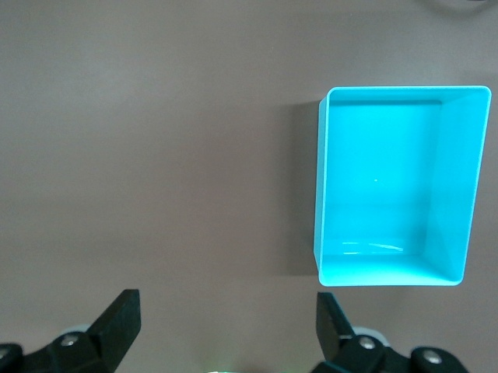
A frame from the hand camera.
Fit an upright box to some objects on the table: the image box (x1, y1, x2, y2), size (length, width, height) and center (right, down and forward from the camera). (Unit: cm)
blue plastic bin: [314, 86, 491, 286]; [32.3, 24.7, 9.3]; [23.9, -0.1, 52.0] cm

